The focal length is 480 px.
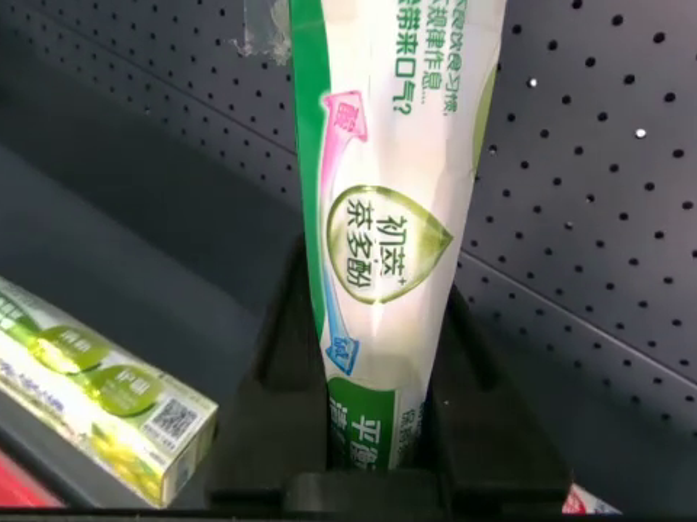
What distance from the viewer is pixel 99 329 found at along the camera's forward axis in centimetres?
28.7

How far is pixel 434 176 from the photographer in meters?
0.057

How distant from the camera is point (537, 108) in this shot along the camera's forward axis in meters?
0.322

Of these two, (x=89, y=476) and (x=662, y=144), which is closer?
(x=89, y=476)

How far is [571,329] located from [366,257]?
0.380 meters

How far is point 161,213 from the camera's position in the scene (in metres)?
0.379

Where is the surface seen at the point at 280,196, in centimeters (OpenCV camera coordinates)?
(-6.5, -6.1, 44.5)

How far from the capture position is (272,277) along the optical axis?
369 mm

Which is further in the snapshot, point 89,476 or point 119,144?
point 119,144

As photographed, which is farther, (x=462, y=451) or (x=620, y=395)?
(x=620, y=395)

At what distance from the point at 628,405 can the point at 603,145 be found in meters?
0.222

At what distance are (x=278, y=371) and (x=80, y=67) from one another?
52.6 cm

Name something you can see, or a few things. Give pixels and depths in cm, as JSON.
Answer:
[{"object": "matching green box", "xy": [38, 369], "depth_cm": 21.0}, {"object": "green toothpaste pack", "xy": [382, 218], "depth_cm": 5.9}]

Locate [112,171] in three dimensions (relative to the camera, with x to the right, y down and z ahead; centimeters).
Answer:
(-20.5, -7.7, 39.8)

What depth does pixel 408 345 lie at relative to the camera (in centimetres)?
6.8

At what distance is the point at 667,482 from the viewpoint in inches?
14.09

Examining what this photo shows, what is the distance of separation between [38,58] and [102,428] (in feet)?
1.558

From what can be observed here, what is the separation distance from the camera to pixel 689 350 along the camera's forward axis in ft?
1.180
